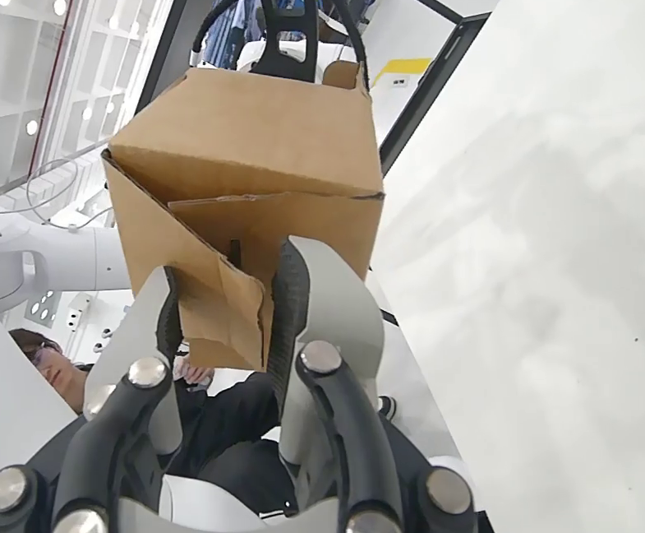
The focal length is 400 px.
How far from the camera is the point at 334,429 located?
73 mm

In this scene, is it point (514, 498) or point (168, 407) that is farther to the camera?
point (514, 498)

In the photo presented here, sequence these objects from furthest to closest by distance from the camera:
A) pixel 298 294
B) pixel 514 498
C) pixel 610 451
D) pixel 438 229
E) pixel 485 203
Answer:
pixel 438 229, pixel 485 203, pixel 514 498, pixel 610 451, pixel 298 294

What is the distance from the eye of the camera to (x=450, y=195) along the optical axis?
48.6cm

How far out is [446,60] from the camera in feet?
3.783

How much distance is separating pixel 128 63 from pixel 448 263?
570.6cm

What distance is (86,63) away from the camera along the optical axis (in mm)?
4246

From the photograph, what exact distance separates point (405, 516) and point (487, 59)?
23.24 inches

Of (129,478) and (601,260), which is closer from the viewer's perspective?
(129,478)

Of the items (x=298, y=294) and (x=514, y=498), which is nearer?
(x=298, y=294)

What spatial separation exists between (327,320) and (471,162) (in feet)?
1.429

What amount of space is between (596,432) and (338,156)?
234 millimetres

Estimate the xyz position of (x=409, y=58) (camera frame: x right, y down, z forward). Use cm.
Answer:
(57.0, -133.9, 265.3)

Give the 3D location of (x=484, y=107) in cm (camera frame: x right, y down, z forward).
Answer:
(19.1, -18.5, 49.7)

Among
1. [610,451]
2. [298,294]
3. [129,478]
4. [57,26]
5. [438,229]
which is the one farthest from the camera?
[57,26]

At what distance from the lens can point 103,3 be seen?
404.2 cm

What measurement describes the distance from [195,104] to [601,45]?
0.393 metres

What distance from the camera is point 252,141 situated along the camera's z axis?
126 millimetres

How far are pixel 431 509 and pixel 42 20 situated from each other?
5.216 m

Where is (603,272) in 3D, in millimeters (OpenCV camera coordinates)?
(183, 5, 289)

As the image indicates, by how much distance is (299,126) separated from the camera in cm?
14.0

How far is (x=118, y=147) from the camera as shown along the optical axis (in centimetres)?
11.0

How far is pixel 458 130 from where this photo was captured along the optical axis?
529 millimetres
